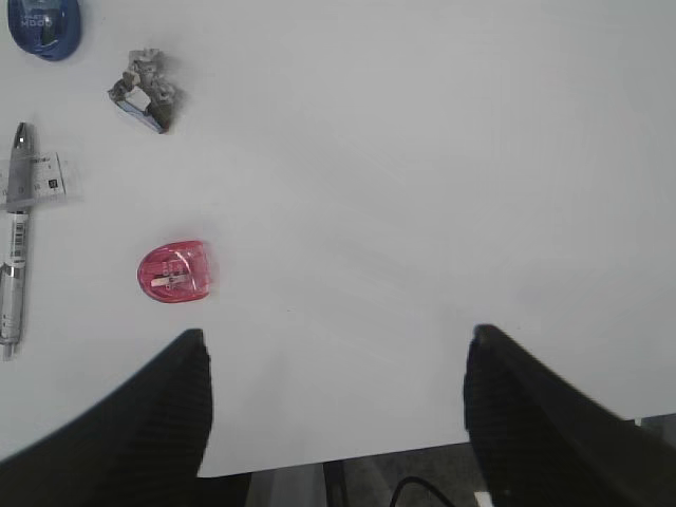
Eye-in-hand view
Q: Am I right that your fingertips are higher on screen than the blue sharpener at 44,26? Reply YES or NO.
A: NO
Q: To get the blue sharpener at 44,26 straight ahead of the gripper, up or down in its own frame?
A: up
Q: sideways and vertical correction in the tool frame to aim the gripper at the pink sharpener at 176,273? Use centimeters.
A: left by 9.4 centimeters, down by 8.1 centimeters
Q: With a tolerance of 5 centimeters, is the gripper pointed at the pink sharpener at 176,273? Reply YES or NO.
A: NO
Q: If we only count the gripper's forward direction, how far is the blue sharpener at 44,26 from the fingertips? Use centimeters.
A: 23.2 centimeters
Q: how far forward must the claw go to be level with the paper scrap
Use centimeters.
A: 21.6 centimeters
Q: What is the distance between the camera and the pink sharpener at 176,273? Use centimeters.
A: 32.0 centimeters
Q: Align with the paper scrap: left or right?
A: left
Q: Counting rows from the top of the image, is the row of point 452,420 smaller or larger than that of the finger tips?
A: larger
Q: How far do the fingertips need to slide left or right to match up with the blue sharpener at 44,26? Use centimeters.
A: left by 16.4 centimeters
